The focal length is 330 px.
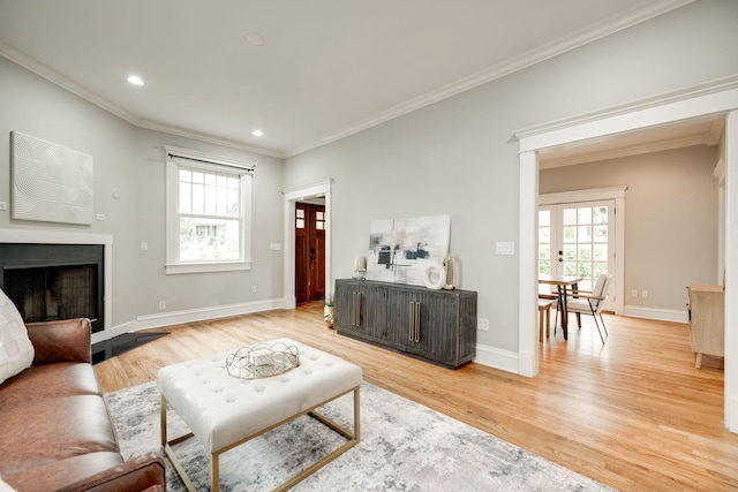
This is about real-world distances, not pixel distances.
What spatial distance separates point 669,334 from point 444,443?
161 inches

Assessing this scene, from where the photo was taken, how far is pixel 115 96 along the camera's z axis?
3670 millimetres

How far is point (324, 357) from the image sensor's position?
6.61 feet

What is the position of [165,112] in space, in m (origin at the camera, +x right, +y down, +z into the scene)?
(-2.56, -1.68, 4.09)

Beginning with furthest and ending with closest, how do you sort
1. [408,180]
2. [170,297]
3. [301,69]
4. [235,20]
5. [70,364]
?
[170,297] > [408,180] > [301,69] > [235,20] > [70,364]

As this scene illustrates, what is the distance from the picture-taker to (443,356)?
3047mm

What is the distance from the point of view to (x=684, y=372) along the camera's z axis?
9.59ft

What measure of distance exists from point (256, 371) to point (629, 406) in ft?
8.44

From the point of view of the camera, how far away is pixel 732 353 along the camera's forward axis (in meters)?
1.98

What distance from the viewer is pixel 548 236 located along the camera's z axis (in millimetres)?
6188

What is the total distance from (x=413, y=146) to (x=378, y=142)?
0.60 metres

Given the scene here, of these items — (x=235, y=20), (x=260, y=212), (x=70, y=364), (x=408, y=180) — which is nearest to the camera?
(x=70, y=364)

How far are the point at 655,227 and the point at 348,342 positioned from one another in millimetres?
5040

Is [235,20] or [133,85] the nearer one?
[235,20]

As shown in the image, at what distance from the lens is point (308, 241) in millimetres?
6695

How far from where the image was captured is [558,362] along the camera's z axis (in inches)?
127

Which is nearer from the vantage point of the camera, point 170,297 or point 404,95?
point 404,95

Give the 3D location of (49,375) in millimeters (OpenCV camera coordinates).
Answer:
(-1669, 674, 1696)

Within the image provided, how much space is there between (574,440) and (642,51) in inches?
105

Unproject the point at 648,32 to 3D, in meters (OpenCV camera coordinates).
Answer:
(1.97, -1.50, 2.29)

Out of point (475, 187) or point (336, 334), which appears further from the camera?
point (336, 334)

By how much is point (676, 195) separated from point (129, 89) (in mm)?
7327

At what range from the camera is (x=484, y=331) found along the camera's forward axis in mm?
3146
